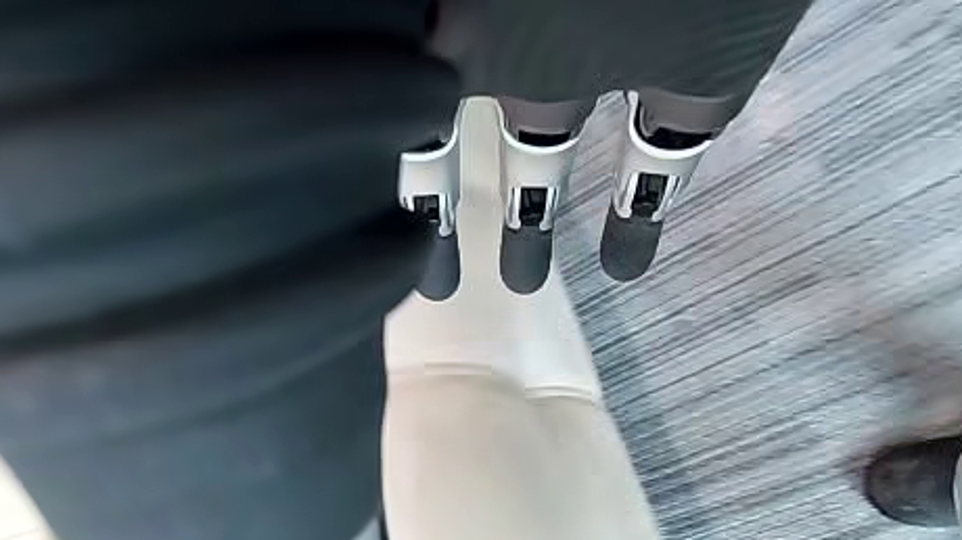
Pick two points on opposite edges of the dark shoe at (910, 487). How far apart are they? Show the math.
True size ~ 6.7 cm
Endpoints: (904, 524), (919, 439)
Size in the image = sqrt((919 - 904)**2 + (524 - 439)**2) = 86 px
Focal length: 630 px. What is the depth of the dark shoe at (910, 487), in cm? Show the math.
Depth = focal length * true size / size in the image = 630 * 6.7 / 86 = 49.1 cm
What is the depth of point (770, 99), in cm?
56.4
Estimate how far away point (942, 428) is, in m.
0.49
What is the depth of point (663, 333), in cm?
59.5
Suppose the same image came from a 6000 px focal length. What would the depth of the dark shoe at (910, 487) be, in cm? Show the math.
Depth = focal length * true size / size in the image = 6000 * 6.7 / 86 = 467.4 cm
